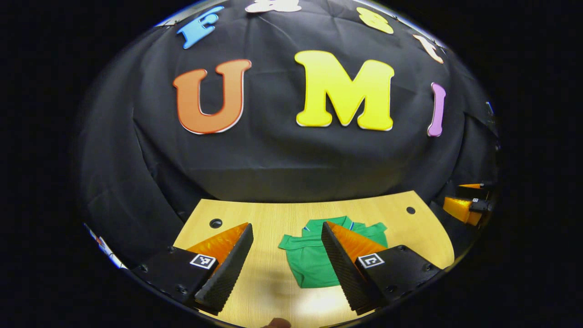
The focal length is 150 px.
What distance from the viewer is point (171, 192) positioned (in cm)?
58.6

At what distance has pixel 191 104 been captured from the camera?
0.40 meters

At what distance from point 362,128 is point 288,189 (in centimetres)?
37.3

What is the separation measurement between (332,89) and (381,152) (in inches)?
12.58

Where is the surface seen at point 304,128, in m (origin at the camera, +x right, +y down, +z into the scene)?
(0.044, -0.142, 0.453)

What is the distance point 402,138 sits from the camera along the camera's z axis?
456 mm

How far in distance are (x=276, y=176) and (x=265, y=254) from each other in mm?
305

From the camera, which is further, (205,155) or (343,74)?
(205,155)

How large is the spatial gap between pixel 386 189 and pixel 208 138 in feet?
2.59

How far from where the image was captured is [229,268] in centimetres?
7.7

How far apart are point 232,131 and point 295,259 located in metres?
0.50

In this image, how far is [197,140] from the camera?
46.3 centimetres

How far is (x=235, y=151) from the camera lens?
0.48m

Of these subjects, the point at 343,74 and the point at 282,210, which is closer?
the point at 343,74

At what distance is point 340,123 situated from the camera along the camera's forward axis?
0.45m

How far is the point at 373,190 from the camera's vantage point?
1.836ft

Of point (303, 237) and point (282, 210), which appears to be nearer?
point (303, 237)

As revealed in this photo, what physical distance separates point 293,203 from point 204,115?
51.4 cm

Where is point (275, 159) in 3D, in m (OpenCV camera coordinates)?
(-0.051, -0.030, 0.493)

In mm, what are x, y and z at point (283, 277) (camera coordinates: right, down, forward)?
(-17, 338, 284)

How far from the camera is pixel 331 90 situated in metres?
0.40
